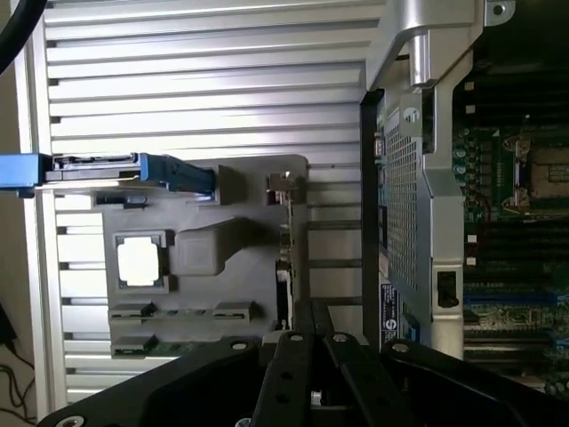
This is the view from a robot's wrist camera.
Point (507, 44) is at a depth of 25.8 centimetres.
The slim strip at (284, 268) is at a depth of 28.5 centimetres.
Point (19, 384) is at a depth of 146.3 centimetres.
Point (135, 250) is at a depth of 35.9 centimetres.
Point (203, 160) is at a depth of 35.9 centimetres.
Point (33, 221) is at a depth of 38.6 centimetres.
